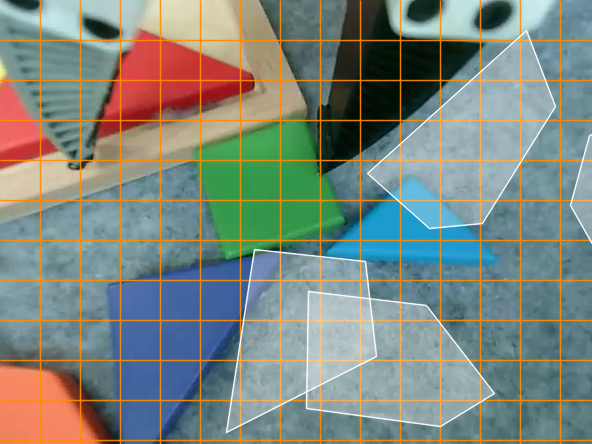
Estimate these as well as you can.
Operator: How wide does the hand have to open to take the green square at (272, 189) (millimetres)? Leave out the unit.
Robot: 33
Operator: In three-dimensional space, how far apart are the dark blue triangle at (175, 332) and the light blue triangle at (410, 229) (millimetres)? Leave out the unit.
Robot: 70
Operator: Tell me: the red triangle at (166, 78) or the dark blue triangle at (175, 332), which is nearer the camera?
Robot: dark blue triangle
